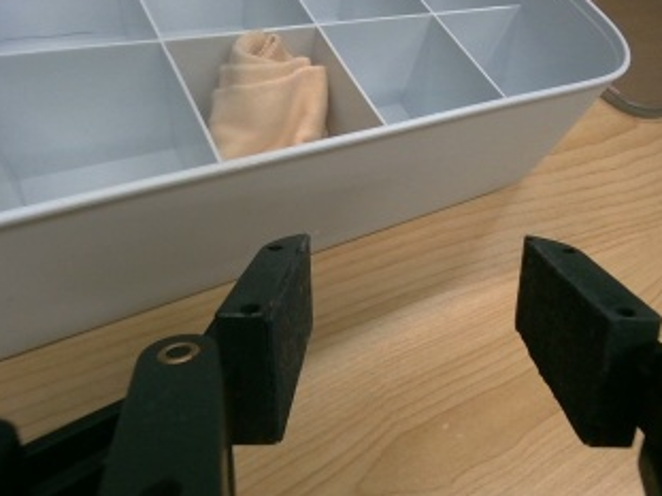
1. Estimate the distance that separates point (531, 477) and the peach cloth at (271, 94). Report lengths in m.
0.173 m
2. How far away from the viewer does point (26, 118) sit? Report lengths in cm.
17.1 cm
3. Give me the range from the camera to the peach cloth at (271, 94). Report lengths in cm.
17.5 cm
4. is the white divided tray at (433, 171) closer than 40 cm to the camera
yes
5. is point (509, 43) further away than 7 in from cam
yes
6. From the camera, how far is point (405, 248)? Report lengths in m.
0.211 m
